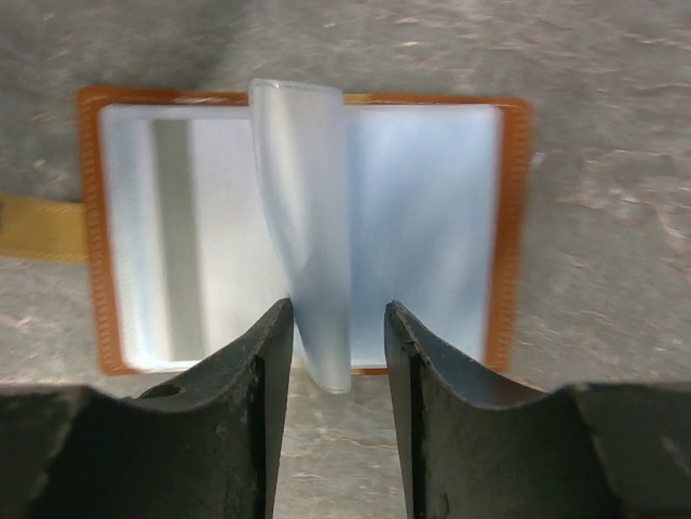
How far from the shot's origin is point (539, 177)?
0.536ft

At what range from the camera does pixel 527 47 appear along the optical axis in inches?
6.07

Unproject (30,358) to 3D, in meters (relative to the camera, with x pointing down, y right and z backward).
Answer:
(0.039, -0.124, -0.166)

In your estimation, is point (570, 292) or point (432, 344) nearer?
point (432, 344)

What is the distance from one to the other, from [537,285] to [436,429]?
121mm

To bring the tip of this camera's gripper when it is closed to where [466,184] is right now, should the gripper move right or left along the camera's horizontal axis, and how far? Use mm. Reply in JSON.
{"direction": "right", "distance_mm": 48}

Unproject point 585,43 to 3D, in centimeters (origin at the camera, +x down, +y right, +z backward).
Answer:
(-8.0, 9.0, -15.5)

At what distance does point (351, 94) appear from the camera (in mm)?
153

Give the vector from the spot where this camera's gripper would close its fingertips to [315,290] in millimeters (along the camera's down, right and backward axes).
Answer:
(-7, -8, -9)

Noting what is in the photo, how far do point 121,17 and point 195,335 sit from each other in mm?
117

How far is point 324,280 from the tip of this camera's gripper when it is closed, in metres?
0.014

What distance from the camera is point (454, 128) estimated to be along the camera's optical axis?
0.156 metres

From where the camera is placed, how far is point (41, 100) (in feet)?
0.489

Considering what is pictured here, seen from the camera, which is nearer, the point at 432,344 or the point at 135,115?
the point at 432,344

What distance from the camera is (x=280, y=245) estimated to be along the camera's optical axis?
0.511 ft

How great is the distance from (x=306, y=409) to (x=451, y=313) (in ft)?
0.237

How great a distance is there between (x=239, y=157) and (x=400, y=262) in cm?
7.1

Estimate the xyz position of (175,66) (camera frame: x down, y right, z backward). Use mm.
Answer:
(-69, -60, -149)

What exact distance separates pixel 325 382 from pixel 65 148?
5.18 inches

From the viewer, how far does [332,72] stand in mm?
152

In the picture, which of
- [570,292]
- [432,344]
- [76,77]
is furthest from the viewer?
[570,292]

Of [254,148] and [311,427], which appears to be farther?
[311,427]

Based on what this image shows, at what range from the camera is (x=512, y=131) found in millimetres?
159

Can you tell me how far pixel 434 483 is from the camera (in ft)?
0.239

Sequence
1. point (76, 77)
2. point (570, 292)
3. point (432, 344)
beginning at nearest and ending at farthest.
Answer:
1. point (432, 344)
2. point (76, 77)
3. point (570, 292)

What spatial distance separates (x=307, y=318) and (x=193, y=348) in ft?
0.159

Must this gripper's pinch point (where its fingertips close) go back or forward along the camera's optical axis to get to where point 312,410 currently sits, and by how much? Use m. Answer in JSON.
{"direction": "forward", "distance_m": 0.028}
